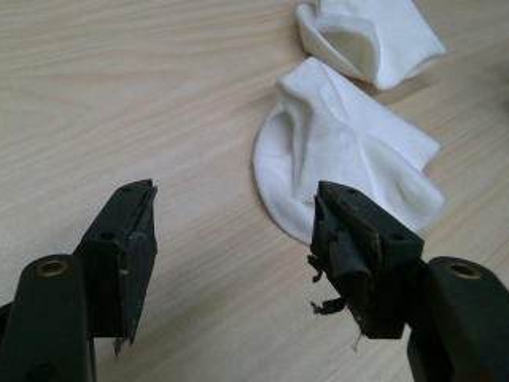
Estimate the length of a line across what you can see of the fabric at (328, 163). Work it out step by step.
Physical span ≈ 9.1 cm
Edge pixels: (265, 119), (421, 228)
Span in pixels = √((421 − 265)² + (228 − 119)²) = 190 px
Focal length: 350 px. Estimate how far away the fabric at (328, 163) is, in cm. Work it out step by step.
Depth = focal length × physical span ÷ span in pixels = 350 × 9.1 ÷ 190 = 16.8 cm
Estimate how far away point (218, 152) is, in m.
0.16
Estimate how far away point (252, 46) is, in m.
0.21
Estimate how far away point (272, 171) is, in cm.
16.4
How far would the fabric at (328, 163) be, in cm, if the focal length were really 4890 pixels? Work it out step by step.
Depth = focal length × physical span ÷ span in pixels = 4890 × 9.1 ÷ 190 = 234.2 cm
